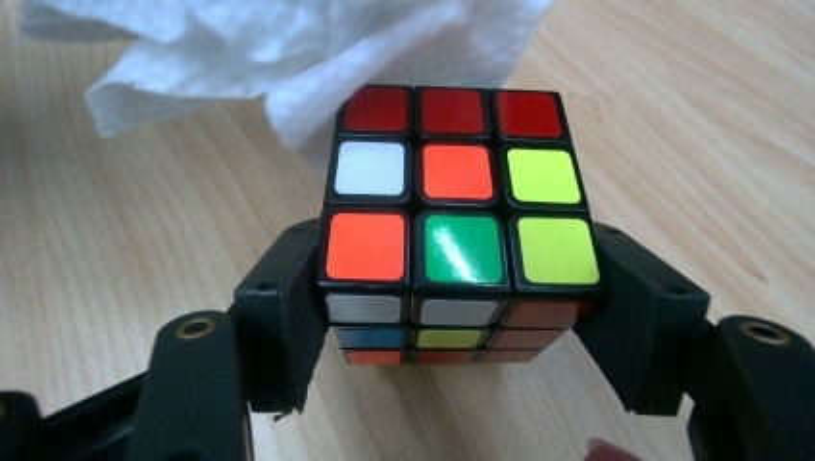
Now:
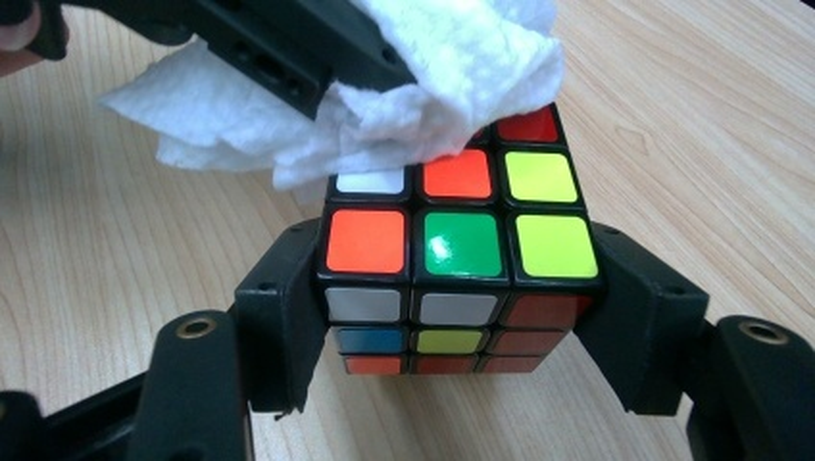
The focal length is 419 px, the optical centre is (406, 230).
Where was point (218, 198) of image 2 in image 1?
[159, 184]
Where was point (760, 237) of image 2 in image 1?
[709, 199]
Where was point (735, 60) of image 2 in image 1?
[693, 20]
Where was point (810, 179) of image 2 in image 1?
[761, 139]
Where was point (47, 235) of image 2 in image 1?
out of view
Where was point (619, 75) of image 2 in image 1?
[576, 40]
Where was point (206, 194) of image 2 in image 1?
[147, 181]
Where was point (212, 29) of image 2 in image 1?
moved
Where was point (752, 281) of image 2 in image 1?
[699, 244]
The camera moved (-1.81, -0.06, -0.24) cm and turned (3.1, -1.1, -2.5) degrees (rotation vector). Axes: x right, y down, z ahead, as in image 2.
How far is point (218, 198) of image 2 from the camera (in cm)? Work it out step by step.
Match in image 1: (159, 184)
Lens distortion: small
Without the rotation = (159, 184) rotated by (-3.1, 1.1, 2.5) degrees = (173, 197)
Shift in x = 173 - 218 = -45 px
Pixels from centre = 173 - 406 = -233 px
Depth = (focal length * move right - pixels from centre * move ahead) / shift = (419 * (-1.81) - (-233) * (-0.24)) / (-45) = (-758.39 - 55.92) / (-45) = -814.31 / (-45) = 18.1 cm
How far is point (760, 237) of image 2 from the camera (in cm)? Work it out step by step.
Match in image 1: (709, 199)
Lens distortion: small
Without the rotation = (709, 199) rotated by (-3.1, 1.1, 2.5) degrees = (721, 235)
Shift in x = 721 - 760 = -39 px
Pixels from centre = 721 - 406 = 315 px
Depth = (focal length * move right - pixels from centre * move ahead) / shift = (419 * (-1.81) - 315 * (-0.24)) / (-39) = (-758.39 - (-75.6)) / (-39) = -682.79 / (-39) = 17.5 cm
